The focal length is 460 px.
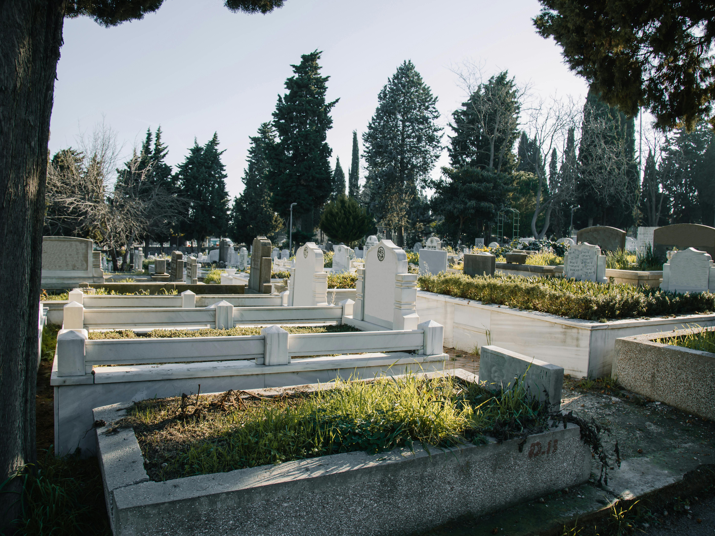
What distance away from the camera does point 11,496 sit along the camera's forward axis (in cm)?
291

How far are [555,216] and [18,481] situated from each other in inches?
1798

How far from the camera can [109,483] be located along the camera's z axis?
2495 millimetres

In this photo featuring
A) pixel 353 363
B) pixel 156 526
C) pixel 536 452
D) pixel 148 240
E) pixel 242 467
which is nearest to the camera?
pixel 156 526

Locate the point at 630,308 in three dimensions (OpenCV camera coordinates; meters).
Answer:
(4.27, 0.64, 7.45)

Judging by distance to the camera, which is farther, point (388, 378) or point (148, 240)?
point (148, 240)

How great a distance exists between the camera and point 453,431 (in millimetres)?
3156

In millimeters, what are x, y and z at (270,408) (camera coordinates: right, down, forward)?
(-667, 1079, 3550)

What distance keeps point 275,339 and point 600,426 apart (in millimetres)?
3273

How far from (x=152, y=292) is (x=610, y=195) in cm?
4021

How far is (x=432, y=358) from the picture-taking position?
5660 mm

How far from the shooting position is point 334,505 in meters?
2.66

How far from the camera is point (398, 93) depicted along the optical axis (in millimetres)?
46154

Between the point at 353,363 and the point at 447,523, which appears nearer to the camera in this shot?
the point at 447,523

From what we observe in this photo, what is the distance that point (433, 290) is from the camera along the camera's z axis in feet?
33.9

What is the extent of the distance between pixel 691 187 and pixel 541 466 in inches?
2125

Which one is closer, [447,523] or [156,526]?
[156,526]

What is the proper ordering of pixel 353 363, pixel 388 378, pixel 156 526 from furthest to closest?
pixel 353 363, pixel 388 378, pixel 156 526

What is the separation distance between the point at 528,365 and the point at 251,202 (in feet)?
152

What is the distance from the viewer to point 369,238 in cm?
2481

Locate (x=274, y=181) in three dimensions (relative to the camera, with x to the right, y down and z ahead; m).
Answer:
(-7.57, -7.93, 42.05)

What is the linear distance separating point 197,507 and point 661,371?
17.4ft

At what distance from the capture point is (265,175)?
42.4 meters
